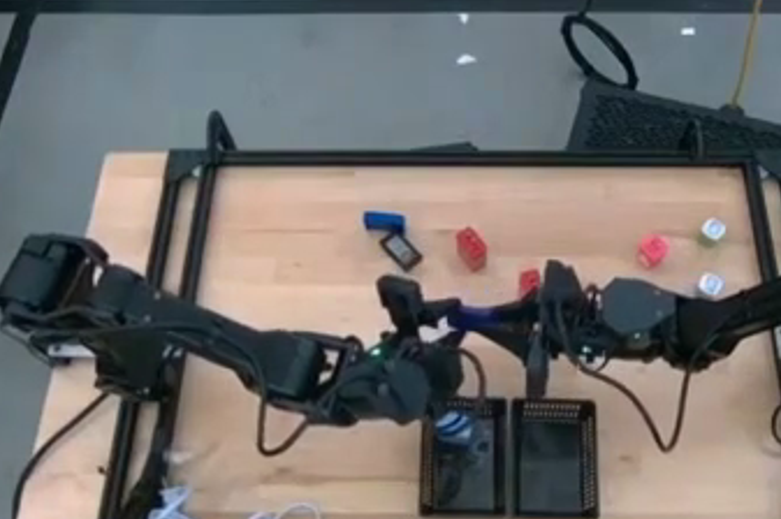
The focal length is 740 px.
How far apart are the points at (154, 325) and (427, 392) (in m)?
0.286
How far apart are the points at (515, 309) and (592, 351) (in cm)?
10.0
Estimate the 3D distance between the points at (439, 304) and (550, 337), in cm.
13.7
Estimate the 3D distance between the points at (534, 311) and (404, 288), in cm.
16.5
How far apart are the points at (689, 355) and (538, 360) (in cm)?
16.9
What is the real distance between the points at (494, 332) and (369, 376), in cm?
19.6
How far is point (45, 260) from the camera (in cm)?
67.7
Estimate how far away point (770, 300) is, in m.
0.744
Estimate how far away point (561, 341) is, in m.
0.830
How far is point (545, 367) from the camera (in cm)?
77.9
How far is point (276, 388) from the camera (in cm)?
71.9
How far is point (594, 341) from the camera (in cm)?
82.4
